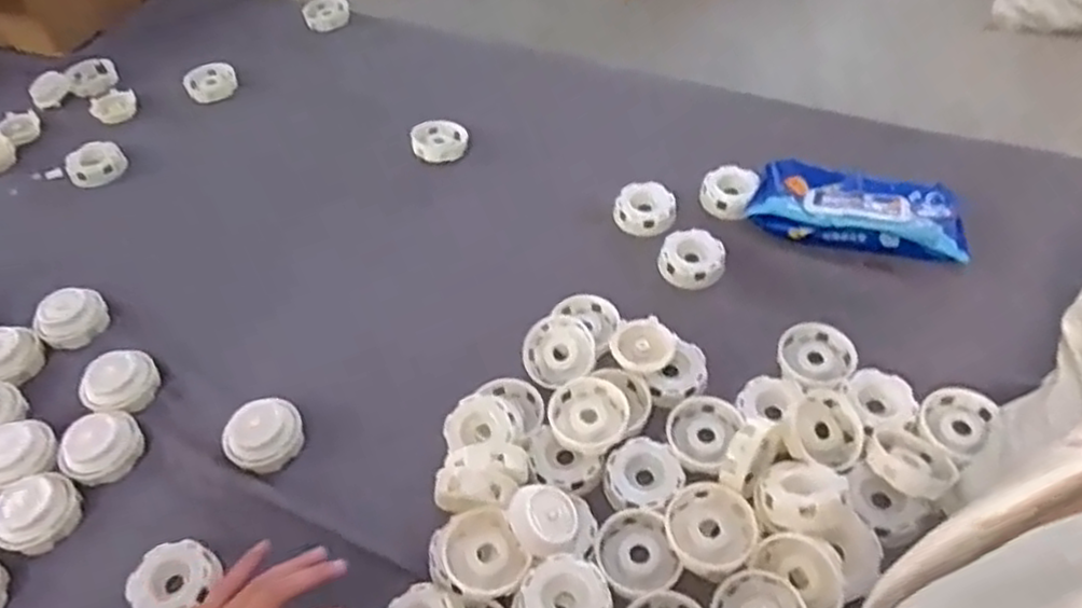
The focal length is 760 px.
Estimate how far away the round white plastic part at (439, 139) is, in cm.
85.6
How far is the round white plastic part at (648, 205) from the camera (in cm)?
76.6
